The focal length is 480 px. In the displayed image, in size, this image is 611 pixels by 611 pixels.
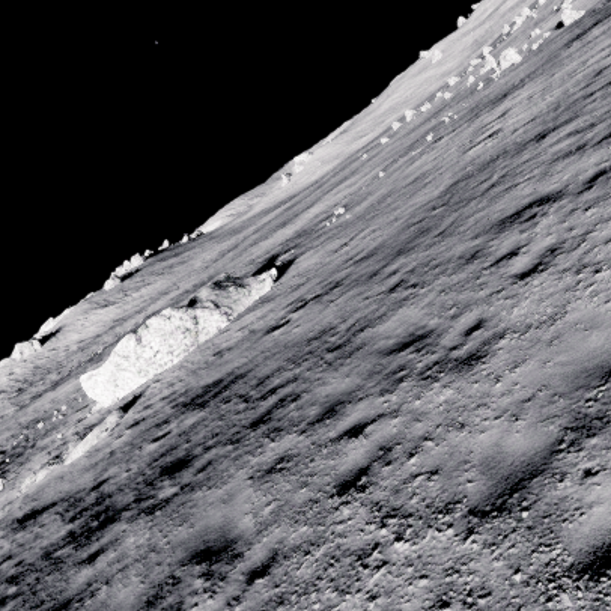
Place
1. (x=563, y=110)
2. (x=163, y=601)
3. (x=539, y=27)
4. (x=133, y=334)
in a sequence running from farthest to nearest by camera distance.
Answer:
1. (x=539, y=27)
2. (x=133, y=334)
3. (x=563, y=110)
4. (x=163, y=601)

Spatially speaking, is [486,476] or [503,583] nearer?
[503,583]

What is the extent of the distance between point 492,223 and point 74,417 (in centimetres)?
2413

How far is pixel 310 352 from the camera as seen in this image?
1149 centimetres

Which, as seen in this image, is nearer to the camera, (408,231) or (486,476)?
(486,476)

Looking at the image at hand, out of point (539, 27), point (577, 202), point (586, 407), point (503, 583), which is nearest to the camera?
point (503, 583)

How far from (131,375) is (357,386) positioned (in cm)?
1660

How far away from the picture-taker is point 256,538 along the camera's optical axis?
6612 millimetres

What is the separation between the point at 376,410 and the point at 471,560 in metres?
3.11

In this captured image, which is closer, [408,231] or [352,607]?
[352,607]

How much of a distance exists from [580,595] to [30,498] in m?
18.1

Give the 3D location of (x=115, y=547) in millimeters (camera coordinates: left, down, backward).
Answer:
(3245, 4098, -9539)

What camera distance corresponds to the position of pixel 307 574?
540cm

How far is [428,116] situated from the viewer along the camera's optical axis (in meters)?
49.3

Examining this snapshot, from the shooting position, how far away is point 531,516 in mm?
4033

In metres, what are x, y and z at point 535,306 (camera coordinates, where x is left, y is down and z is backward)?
(-3.20, -0.01, -6.45)

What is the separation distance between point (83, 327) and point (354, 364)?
3106 inches

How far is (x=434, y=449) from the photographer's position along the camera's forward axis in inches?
219

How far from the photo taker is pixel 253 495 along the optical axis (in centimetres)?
759

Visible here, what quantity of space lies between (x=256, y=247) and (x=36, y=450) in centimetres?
2500

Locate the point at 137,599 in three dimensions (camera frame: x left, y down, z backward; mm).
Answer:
(2185, 3851, -7401)

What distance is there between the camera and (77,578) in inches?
373

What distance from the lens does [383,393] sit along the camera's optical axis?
7.46 meters
